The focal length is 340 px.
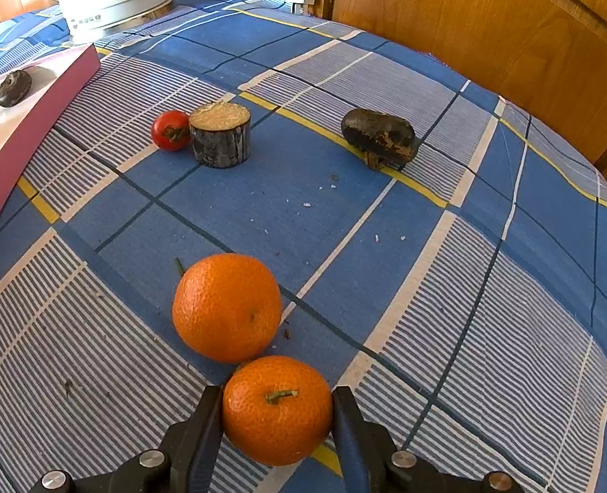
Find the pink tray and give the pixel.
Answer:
(5,143)

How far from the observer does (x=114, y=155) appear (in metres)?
0.186

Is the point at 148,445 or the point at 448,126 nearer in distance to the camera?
the point at 148,445

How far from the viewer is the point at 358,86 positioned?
0.255 m

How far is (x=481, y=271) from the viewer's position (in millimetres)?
172

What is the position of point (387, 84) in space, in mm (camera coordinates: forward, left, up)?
(264, -75, 144)

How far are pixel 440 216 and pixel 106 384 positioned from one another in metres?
0.196

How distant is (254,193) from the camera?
180 mm

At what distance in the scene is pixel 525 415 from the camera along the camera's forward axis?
0.129m

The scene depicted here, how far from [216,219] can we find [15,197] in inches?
5.83

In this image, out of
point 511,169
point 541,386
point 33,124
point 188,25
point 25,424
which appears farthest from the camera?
point 188,25

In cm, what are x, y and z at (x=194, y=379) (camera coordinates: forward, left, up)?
(12.3, 4.5, -5.3)

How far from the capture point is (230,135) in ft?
0.571

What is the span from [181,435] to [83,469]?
66 mm

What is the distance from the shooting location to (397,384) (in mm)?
133

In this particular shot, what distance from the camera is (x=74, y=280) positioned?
13.8 centimetres

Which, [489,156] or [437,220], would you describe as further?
[489,156]

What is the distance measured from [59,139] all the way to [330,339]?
9.29 inches
